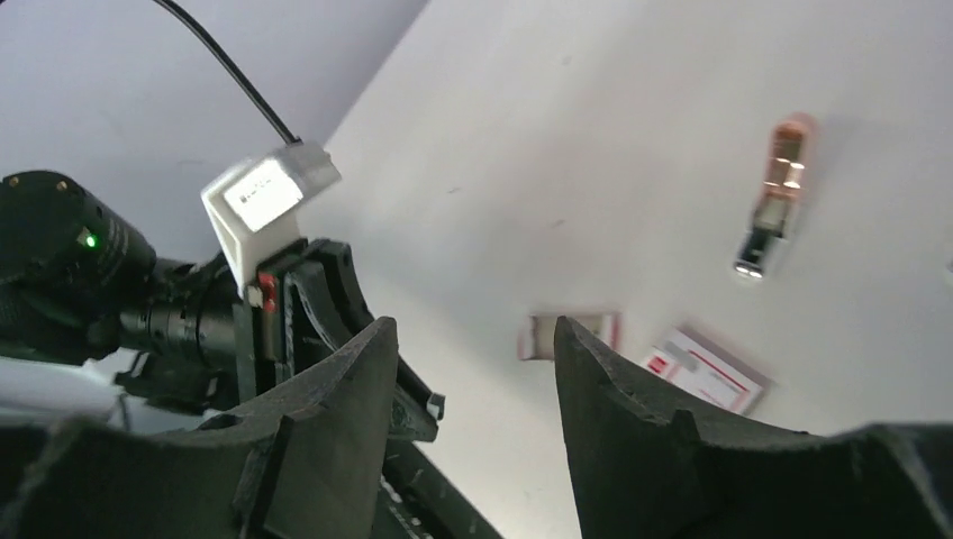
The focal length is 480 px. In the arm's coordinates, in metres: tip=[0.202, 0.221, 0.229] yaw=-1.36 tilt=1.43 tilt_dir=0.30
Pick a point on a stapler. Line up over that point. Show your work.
Stapler: pixel (775, 191)
Spot straight below the gripper: (663, 436)
Offset right in the image: about 0.106 m
Offset up in the image: about 0.140 m
Image right, in the arm's axes = (cos(yaw), sin(yaw)) = (cos(-1.36), sin(-1.36)) = (0.209, -0.978)
Image up, in the arm's axes = (-sin(yaw), cos(yaw)) = (0.978, 0.209)
Move = offset right * image right + offset up * image up = 0.106 * (0.209, -0.978) + 0.140 * (0.978, 0.209) = (0.159, -0.074) m
New position = tip + move = (0.202, 0.221) + (0.159, -0.074) = (0.361, 0.147) m
Distance to move = sqrt(0.159^2 + (-0.074)^2) = 0.175 m
Lined up to begin with (within 0.02 m)? 0.175 >= 0.02, so no
